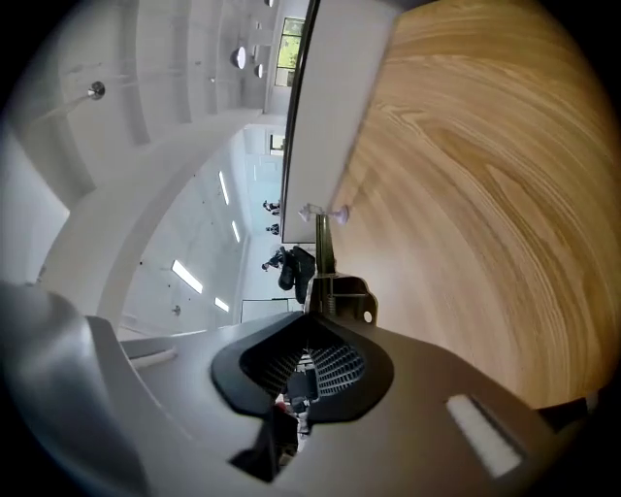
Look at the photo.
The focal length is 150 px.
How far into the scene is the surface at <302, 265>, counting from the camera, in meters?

1.216 meters

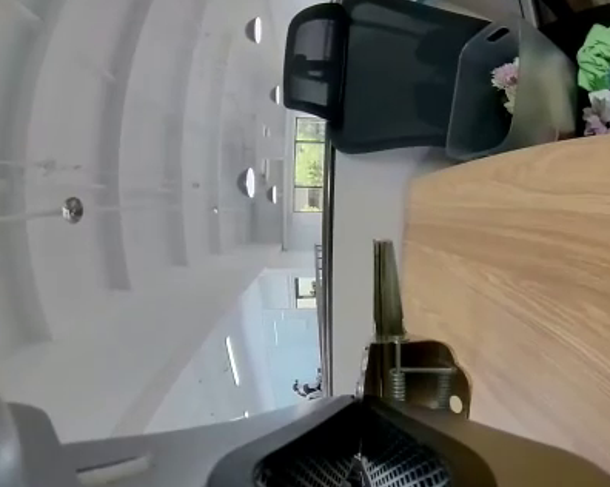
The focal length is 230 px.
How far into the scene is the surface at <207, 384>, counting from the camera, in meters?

4.851 meters

